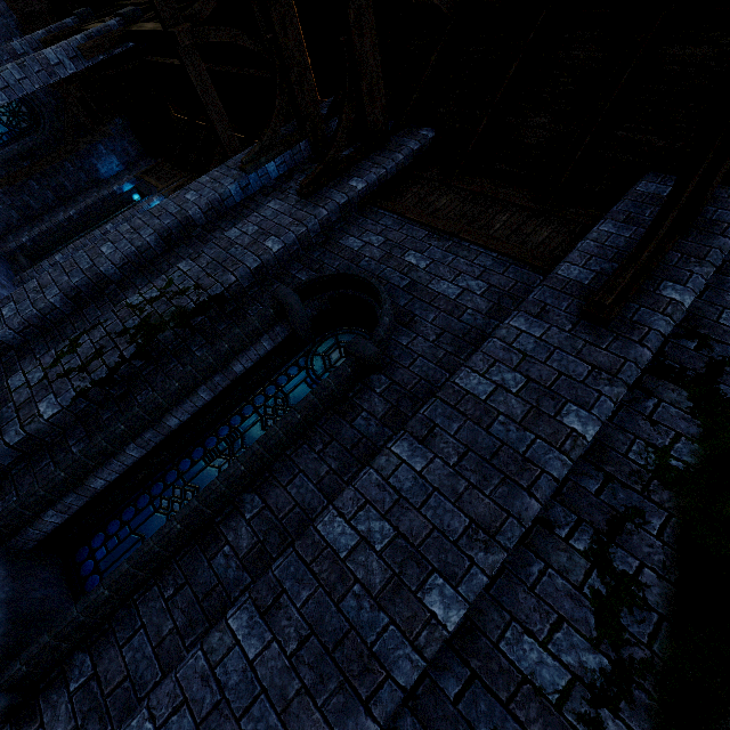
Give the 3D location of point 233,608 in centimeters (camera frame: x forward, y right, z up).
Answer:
(233, -84, -155)

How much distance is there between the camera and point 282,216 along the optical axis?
4.90 m

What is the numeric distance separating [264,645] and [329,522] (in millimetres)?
753

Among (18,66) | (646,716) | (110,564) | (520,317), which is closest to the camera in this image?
(646,716)

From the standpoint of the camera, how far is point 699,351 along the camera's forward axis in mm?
2939

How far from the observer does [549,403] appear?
104 inches

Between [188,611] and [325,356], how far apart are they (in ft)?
8.66

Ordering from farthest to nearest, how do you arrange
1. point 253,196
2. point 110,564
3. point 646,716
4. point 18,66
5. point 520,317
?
point 18,66, point 253,196, point 110,564, point 520,317, point 646,716

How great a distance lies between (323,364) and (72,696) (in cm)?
322

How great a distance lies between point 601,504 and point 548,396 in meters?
0.79

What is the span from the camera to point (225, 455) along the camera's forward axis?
380 centimetres

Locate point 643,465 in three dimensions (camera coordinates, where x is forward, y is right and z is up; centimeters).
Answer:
(255, 195, -70)

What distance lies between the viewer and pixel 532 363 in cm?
286

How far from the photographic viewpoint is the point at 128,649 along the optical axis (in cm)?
255

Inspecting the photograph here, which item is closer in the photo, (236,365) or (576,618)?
(576,618)

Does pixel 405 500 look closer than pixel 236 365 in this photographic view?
Yes

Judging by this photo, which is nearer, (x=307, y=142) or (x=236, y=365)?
(x=236, y=365)

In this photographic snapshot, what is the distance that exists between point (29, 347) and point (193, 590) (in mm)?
4324

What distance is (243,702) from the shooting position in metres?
2.02

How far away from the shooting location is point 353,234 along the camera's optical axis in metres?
4.82

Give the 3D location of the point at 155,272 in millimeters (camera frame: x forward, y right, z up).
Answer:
(5293, -3035, 1348)

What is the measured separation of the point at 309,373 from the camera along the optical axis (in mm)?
4199

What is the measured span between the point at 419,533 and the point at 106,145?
20346mm
